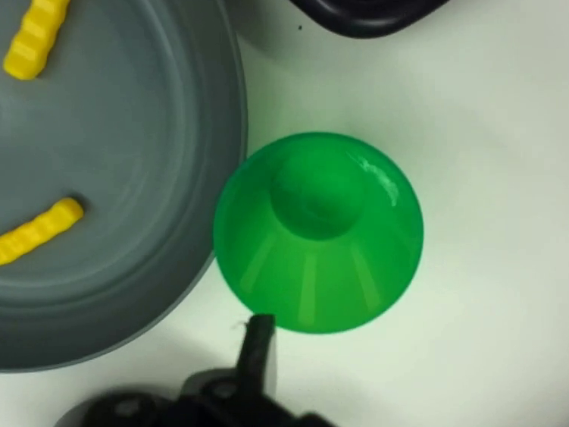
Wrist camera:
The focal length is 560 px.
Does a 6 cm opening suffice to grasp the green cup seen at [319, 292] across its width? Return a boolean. False
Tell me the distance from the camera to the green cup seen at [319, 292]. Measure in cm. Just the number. 23.1
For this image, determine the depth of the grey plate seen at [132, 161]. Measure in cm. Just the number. 27.0
